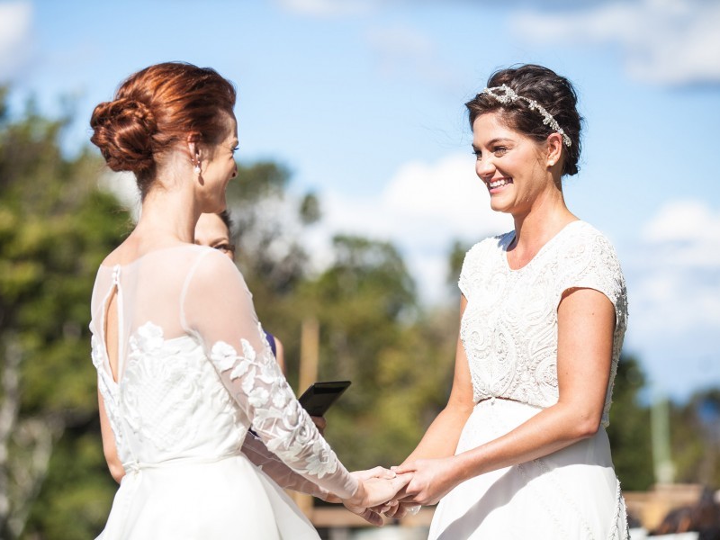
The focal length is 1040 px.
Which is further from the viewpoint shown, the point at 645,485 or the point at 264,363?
the point at 645,485

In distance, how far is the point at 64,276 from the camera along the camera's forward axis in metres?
26.7

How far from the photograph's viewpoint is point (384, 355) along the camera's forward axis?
48.8 m

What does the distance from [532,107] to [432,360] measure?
133 feet

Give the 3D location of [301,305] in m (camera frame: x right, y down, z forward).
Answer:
(-2.83, 1.70, 49.72)

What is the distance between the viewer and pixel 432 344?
163 ft

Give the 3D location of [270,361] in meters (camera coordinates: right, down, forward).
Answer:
(-0.27, 0.27, 3.12)

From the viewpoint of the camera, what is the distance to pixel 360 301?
5135 centimetres

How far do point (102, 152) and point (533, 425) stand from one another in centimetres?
168

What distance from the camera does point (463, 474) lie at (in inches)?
142

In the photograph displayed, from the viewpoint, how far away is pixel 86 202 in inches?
1139

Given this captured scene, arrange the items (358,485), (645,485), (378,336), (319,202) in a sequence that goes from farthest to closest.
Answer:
(319,202), (378,336), (645,485), (358,485)

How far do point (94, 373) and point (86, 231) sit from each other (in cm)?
384

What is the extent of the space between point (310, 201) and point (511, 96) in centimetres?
5874

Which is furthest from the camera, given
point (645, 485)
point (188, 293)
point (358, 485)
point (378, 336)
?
point (378, 336)

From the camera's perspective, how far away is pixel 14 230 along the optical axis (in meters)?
24.7

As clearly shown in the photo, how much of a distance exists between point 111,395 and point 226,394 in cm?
42

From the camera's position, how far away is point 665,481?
29576 millimetres

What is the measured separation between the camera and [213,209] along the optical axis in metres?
3.32

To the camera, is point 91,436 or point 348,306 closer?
point 91,436

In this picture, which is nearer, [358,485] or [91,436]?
[358,485]

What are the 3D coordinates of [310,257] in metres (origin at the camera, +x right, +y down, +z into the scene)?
(-2.96, -0.72, 61.40)

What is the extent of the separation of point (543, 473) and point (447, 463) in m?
0.33
